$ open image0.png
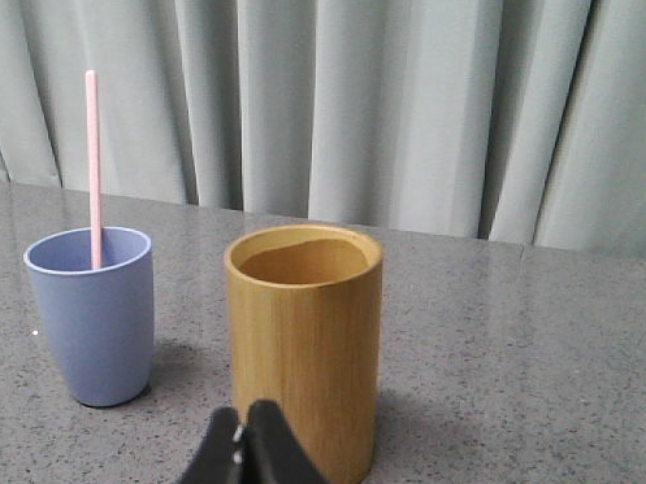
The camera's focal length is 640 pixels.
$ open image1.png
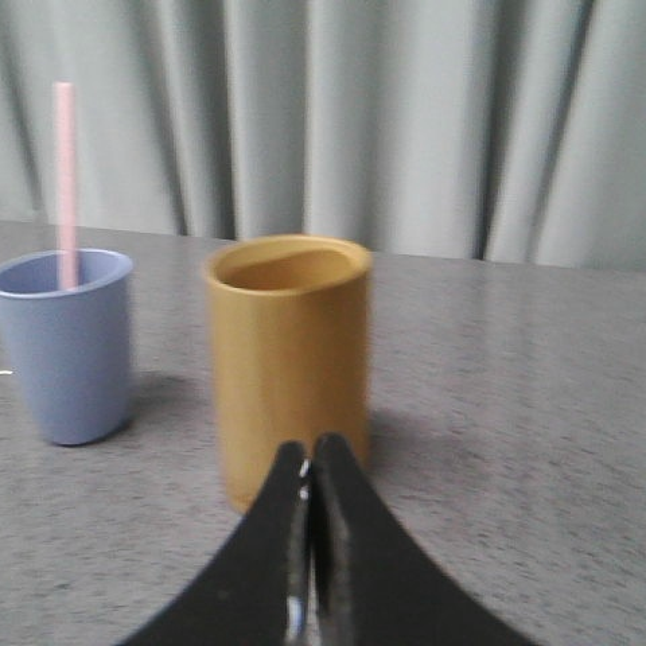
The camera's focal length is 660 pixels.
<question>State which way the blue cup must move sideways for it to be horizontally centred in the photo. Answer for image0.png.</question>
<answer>Right.</answer>
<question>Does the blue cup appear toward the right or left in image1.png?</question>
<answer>Left.</answer>
